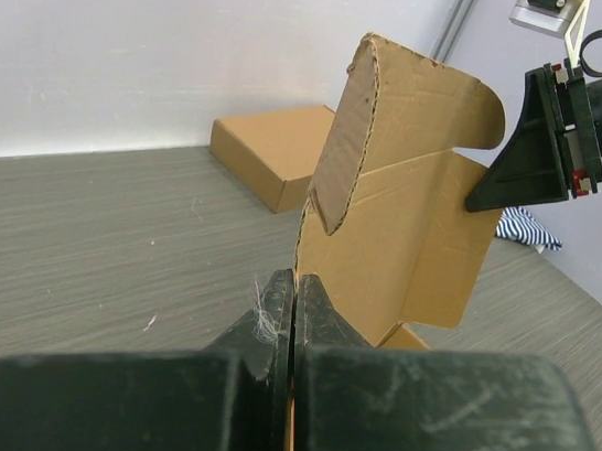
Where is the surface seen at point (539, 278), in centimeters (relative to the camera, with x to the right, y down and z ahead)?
(39.9, 8.9, 72.1)

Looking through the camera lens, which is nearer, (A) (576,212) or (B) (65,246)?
(B) (65,246)

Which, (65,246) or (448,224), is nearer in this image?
(448,224)

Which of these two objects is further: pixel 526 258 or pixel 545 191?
pixel 526 258

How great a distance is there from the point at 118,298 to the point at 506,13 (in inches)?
33.19

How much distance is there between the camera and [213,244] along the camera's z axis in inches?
22.33

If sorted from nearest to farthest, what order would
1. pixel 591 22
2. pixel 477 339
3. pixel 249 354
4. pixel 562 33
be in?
pixel 249 354, pixel 562 33, pixel 477 339, pixel 591 22

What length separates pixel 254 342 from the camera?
8.6cm

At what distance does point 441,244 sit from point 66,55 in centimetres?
53.3

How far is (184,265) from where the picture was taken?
524 mm

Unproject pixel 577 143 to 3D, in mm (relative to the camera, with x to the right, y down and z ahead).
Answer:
(196, -58, 307)

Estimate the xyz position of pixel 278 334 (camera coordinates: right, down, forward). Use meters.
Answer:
(-0.005, 0.023, 0.091)

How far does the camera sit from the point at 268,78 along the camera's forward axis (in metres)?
0.768

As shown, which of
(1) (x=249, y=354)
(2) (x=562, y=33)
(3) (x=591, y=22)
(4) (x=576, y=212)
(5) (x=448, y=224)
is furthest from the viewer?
(4) (x=576, y=212)

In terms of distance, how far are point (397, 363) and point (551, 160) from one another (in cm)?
34.9

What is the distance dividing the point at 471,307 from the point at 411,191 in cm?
39.2

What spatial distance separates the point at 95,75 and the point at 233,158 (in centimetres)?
22.8

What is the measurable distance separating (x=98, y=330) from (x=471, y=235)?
37.1 centimetres

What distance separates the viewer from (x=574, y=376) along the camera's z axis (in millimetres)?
566

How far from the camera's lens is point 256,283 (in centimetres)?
53.4

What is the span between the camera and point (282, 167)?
64.5cm

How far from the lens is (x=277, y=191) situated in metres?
0.635

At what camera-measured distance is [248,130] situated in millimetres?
702
